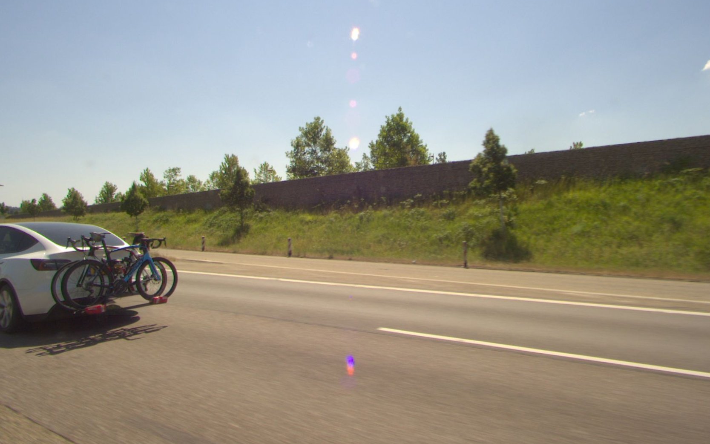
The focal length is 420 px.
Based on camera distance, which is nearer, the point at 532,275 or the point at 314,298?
the point at 314,298

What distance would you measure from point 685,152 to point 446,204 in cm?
1203

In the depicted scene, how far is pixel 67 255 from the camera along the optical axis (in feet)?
18.3

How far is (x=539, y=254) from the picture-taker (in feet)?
63.4

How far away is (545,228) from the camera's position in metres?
20.8

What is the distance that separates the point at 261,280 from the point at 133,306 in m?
6.78

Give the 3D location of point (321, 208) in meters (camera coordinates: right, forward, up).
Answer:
(-2.68, 33.15, 1.05)

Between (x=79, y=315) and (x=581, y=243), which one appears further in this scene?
(x=581, y=243)

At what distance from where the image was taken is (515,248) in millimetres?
20018

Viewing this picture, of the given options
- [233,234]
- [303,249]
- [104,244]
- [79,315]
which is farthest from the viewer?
[233,234]

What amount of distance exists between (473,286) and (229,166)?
3974 centimetres

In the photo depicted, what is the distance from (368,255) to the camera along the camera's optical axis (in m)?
23.2

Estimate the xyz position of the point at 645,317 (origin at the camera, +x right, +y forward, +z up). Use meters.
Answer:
(5.00, 7.26, -1.58)

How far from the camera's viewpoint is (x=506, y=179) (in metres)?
21.6

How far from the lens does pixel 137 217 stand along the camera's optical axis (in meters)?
48.3

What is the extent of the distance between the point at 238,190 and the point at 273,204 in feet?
12.3

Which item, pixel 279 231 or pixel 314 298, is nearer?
pixel 314 298

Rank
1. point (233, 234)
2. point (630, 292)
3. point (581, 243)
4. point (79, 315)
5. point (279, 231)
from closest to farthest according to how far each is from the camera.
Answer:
point (79, 315) → point (630, 292) → point (581, 243) → point (279, 231) → point (233, 234)

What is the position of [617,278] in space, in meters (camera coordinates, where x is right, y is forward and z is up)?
(8.47, 13.62, -1.76)

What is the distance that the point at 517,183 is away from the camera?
25.0 meters

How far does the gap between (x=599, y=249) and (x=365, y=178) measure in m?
17.3

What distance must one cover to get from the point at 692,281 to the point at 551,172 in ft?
40.1

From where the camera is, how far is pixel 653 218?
18.7 m
